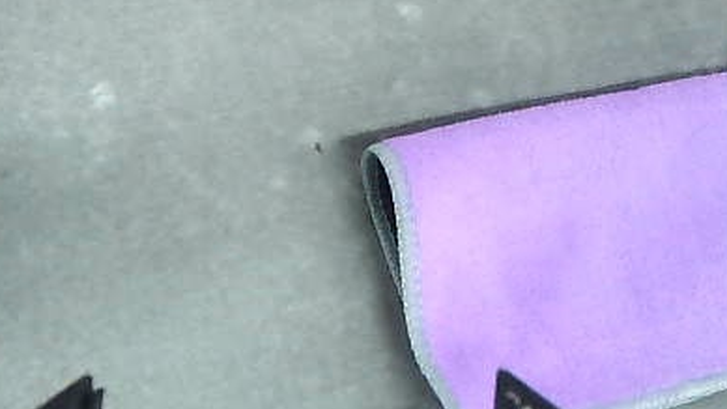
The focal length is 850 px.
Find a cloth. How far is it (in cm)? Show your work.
Pixel: (653, 247)
Opposite edges: (610, 94), (683, 399)
Apparent size = sqrt((683 - 610)^2 + (399 - 94)^2) = 314 px
Physical size: about 12.0 cm
Depth = focal length * physical size / apparent size = 850 * 12.0 / 314 = 32.5 cm
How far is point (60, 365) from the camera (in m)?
0.28
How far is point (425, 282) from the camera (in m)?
0.30
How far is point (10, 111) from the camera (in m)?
0.29
